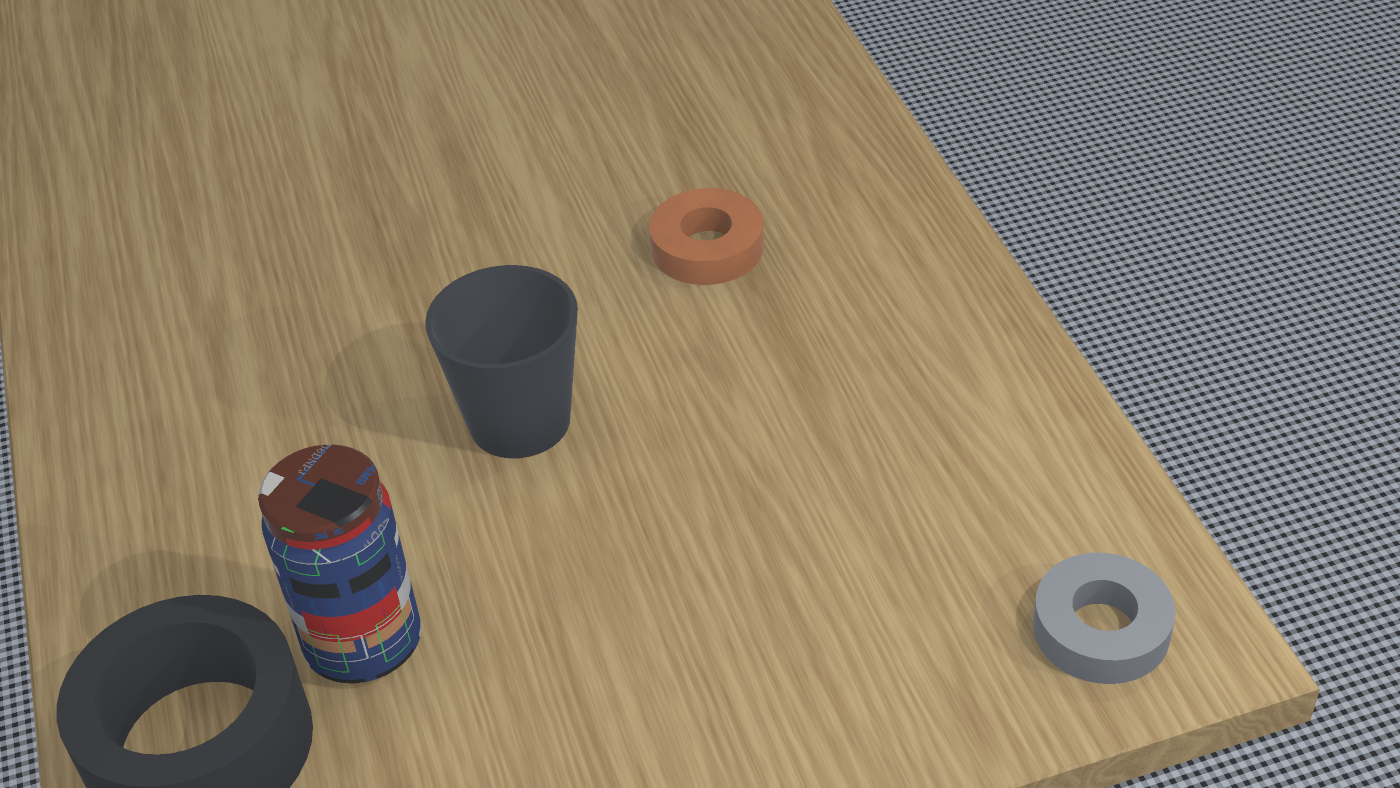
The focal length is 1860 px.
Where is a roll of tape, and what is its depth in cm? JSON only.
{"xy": [1101, 646], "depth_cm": 89.7}
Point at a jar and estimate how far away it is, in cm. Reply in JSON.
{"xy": [340, 563], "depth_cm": 85.9}
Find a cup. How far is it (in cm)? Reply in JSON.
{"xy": [503, 333], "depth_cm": 104.7}
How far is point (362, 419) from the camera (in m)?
1.061
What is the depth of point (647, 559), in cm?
97.6
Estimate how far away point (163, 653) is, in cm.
91.0
